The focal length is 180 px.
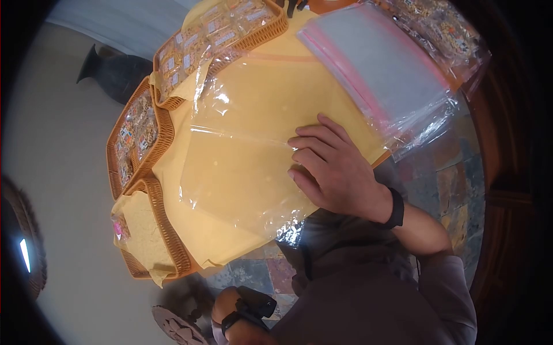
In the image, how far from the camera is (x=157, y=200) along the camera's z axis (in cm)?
34.0

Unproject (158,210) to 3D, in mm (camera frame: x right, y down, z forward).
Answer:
(-254, 97, 330)

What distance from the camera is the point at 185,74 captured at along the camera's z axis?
31.1 cm

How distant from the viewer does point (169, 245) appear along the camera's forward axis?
311 mm

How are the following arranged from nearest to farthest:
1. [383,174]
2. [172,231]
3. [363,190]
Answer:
1. [363,190]
2. [172,231]
3. [383,174]

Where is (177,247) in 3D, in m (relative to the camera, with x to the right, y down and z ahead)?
(-0.211, 0.179, 0.326)

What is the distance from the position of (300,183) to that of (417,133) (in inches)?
8.24

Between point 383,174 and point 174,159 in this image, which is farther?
point 383,174

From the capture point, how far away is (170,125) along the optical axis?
349 millimetres

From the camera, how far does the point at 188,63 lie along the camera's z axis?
0.987ft

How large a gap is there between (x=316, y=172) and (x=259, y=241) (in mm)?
167

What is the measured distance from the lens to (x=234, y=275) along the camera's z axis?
3.550ft

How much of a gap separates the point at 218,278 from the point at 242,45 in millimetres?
1420

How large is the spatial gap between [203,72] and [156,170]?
0.26m

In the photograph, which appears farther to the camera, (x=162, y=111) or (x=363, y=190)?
(x=162, y=111)

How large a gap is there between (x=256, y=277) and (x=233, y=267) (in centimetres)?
18.5

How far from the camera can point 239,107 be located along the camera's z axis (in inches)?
11.74

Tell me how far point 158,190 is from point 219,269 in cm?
104.0

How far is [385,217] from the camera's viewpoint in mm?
204

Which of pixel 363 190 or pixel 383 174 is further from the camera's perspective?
pixel 383 174

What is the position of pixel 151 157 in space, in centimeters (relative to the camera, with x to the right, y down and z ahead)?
(-28.2, -2.2, 34.5)

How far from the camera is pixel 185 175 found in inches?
12.83

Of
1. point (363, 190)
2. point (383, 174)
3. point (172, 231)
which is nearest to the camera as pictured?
point (363, 190)
